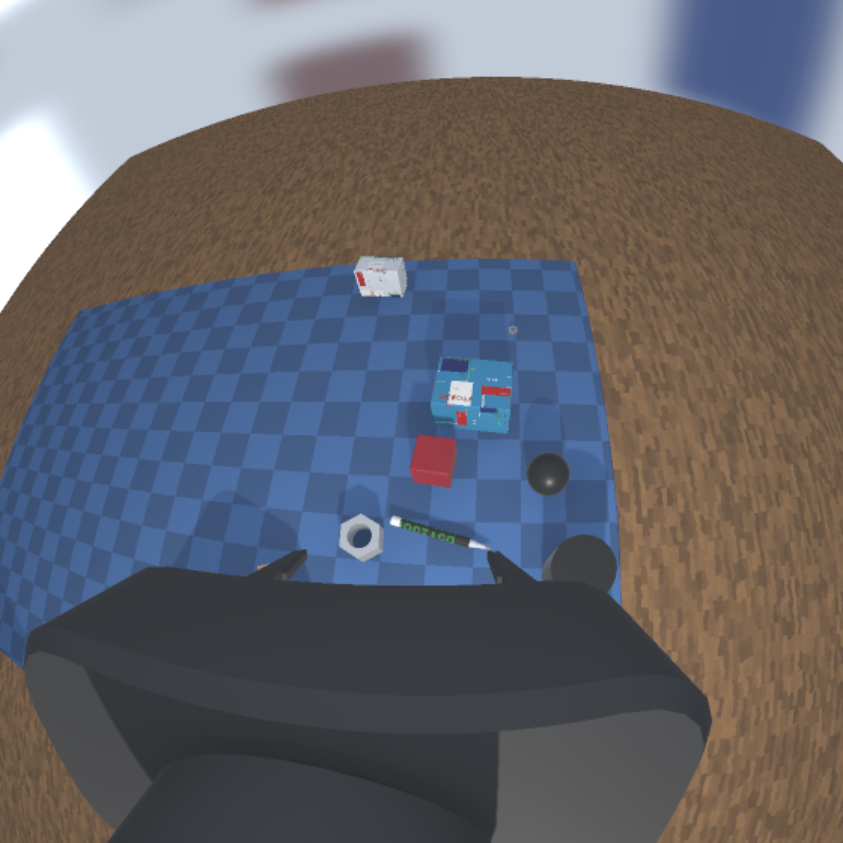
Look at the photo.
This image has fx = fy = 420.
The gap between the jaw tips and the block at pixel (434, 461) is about 23.0 cm.
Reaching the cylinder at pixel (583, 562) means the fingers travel 14.1 cm to the right, 6.6 cm down and 15.4 cm forward.
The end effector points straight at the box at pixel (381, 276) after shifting 5.1 cm to the left and 23.7 cm up.
